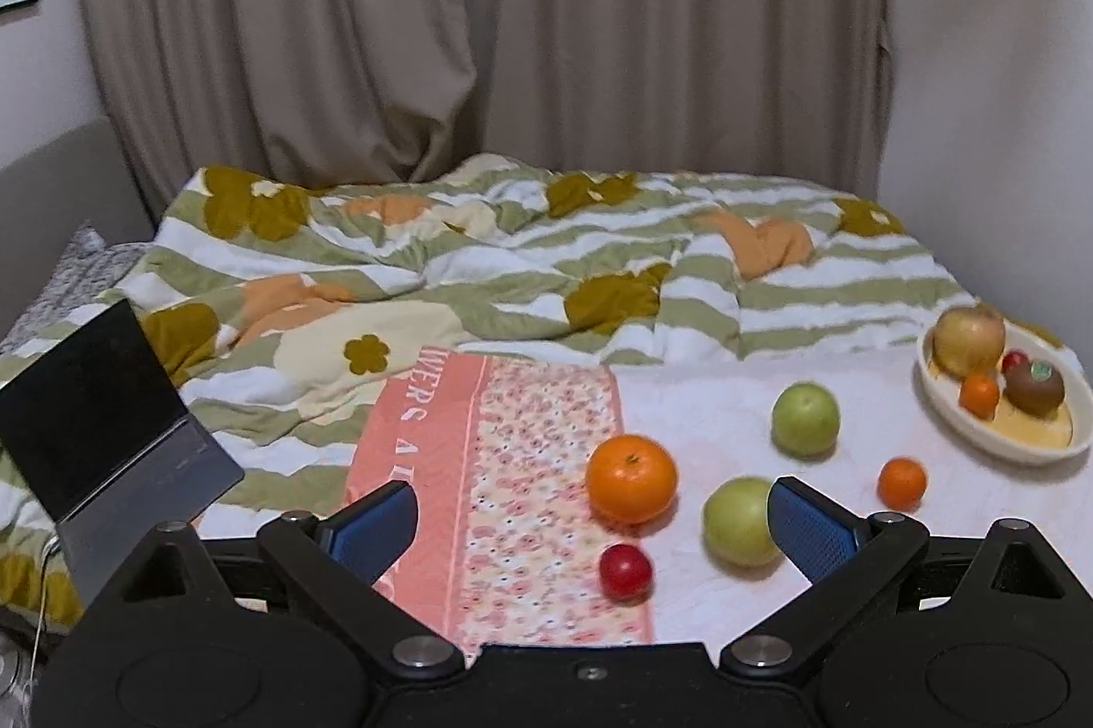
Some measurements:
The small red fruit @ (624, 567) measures 3 centimeters across.
